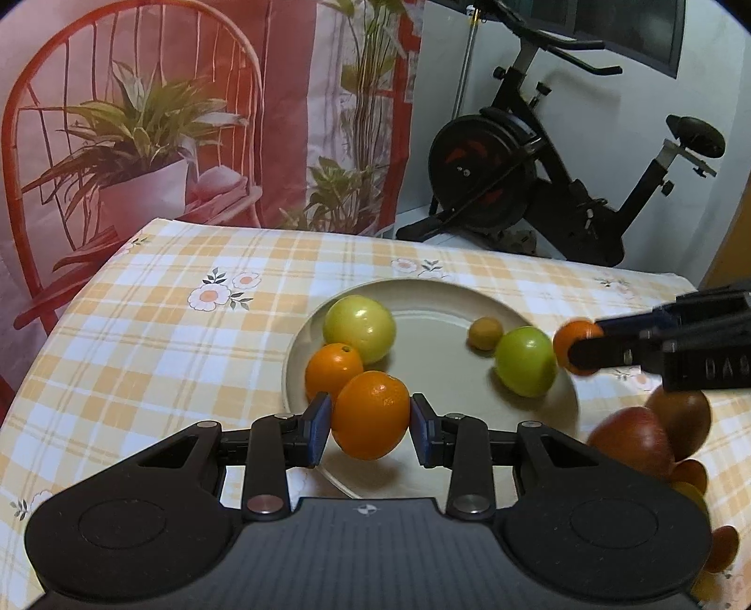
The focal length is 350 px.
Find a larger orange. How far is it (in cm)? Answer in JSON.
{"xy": [371, 409], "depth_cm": 14.1}
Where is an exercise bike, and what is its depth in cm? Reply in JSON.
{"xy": [486, 183], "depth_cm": 121.0}
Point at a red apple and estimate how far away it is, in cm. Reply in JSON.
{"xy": [632, 437], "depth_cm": 15.3}
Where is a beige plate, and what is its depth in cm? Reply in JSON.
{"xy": [431, 356], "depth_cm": 25.5}
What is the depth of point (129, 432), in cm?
18.3
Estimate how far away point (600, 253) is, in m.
1.018
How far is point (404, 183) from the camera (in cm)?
146.1
